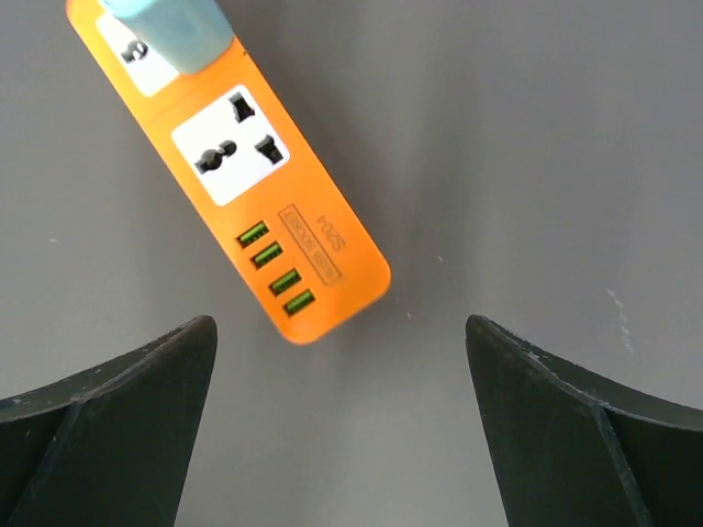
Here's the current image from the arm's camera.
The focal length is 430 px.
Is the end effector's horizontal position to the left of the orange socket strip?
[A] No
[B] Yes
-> A
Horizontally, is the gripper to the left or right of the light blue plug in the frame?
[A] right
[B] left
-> A
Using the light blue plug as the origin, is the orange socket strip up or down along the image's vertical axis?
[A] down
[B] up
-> A
